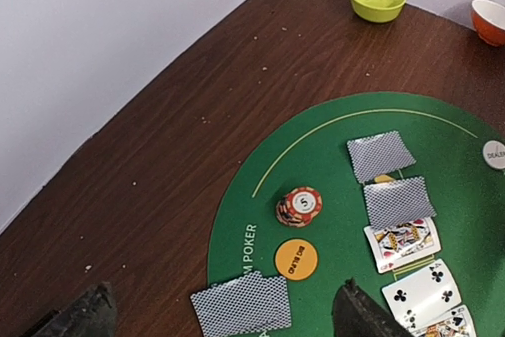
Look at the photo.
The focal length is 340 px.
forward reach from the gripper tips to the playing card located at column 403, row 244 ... 190 millimetres
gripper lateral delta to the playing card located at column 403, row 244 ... 207 millimetres right
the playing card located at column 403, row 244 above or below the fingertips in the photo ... above
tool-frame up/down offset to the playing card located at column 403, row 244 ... 172 millimetres down
